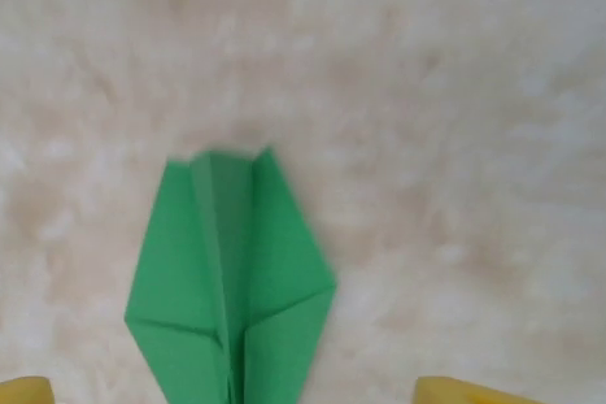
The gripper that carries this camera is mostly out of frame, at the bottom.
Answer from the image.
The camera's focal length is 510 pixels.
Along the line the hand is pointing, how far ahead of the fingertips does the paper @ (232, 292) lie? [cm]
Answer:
16.7cm
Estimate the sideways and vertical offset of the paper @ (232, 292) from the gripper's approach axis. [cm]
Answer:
0.1cm to the right / 9.3cm down
